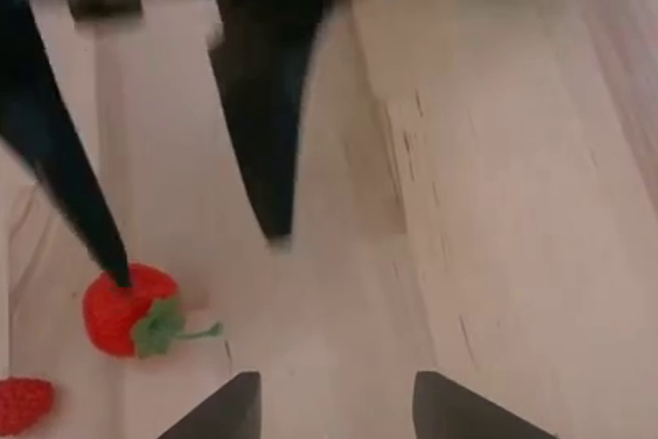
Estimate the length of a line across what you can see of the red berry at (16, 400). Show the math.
True size ≈ 2.2 cm
Opposite edges: (16, 378), (16, 434)
Size in the image = 434 - 378 = 56 px
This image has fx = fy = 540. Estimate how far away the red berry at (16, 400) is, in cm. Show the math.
Depth = focal length · true size / size in the image = 540 · 2.2 / 56 = 21.2 cm
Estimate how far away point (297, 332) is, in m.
0.230
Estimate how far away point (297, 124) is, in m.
0.159
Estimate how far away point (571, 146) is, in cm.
25.0
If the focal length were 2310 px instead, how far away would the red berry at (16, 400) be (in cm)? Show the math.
Depth = focal length · true size / size in the image = 2310 · 2.2 / 56 = 90.8 cm
